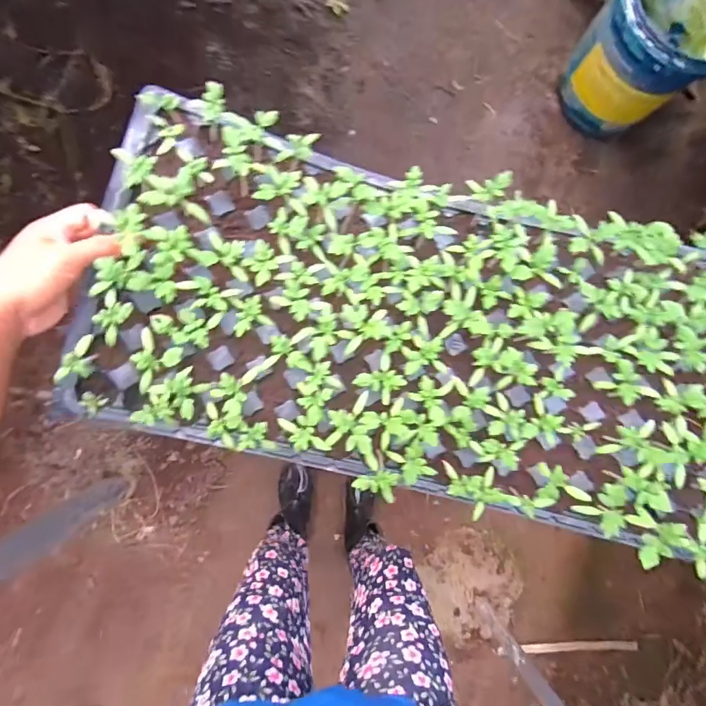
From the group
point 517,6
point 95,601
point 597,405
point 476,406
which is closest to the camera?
point 476,406

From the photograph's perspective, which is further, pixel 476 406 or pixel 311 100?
pixel 311 100

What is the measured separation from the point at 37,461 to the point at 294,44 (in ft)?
4.120

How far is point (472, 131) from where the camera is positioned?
1.194 meters

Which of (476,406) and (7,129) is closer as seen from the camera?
(476,406)

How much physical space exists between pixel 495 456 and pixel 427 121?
3.535ft

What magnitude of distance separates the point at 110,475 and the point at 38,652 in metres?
0.450

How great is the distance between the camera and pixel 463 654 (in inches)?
46.67

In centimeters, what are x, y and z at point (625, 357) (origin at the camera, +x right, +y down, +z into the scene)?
(23.9, 0.5, 37.8)

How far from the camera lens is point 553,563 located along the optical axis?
1170 mm

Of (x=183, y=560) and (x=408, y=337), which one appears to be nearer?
(x=408, y=337)

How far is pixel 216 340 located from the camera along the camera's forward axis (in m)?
0.407

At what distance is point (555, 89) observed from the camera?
3.877ft

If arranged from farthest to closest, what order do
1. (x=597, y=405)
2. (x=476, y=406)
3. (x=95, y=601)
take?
1. (x=95, y=601)
2. (x=597, y=405)
3. (x=476, y=406)

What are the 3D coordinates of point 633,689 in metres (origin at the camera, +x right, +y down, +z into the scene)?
(0.789, 0.952, 1.191)

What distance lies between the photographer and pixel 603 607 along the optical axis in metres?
1.190

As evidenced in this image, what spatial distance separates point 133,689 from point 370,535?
0.728 metres

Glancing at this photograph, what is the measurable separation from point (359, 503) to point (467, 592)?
1.339 ft

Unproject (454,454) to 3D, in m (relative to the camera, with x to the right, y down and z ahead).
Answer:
(0.101, 0.102, 0.430)

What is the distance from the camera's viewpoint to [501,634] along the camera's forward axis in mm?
968

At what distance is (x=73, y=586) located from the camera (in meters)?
1.079

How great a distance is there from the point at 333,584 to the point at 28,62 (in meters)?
1.579

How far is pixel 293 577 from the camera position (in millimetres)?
689
